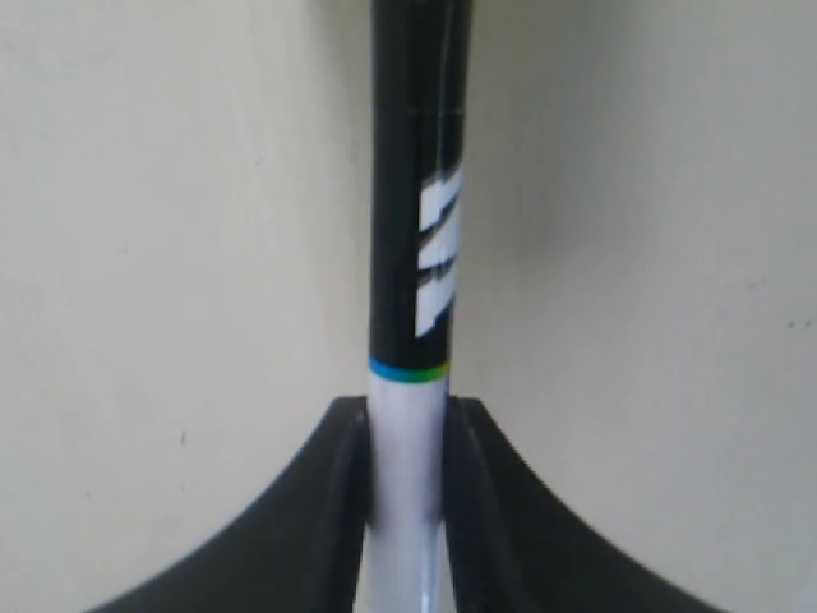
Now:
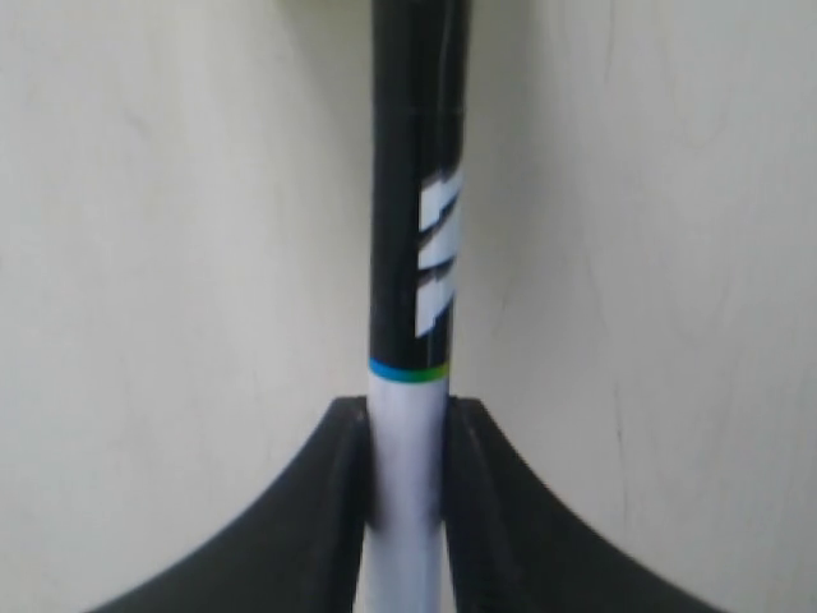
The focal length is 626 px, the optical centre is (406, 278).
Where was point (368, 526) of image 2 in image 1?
moved
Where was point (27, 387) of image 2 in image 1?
out of view
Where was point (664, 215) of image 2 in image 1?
out of view
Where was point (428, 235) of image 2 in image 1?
moved
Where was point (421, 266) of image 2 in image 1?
moved
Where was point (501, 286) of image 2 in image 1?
out of view
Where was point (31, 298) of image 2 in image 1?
out of view
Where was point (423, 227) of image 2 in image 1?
moved
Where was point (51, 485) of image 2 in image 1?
out of view
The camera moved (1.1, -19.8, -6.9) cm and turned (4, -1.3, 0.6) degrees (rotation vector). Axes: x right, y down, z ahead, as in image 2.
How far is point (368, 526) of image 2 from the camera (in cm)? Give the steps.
Same point in image 1: it moved, so can't triangulate
Depth by eye ≈ 10.8 cm
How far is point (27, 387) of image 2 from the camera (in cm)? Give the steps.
Same point in image 1: out of view, so can't triangulate
Depth by eye ≈ 17.1 cm
